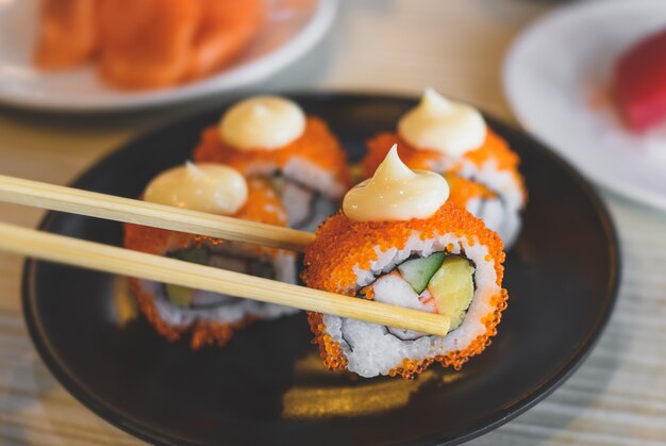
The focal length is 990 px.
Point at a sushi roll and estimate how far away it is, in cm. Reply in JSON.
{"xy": [406, 273], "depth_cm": 22.1}
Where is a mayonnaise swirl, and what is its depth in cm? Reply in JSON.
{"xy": [396, 193], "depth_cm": 21.5}
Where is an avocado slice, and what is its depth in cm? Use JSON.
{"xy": [453, 288], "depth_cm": 22.1}
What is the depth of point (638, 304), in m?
0.267
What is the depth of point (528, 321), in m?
0.249
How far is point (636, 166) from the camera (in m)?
0.313
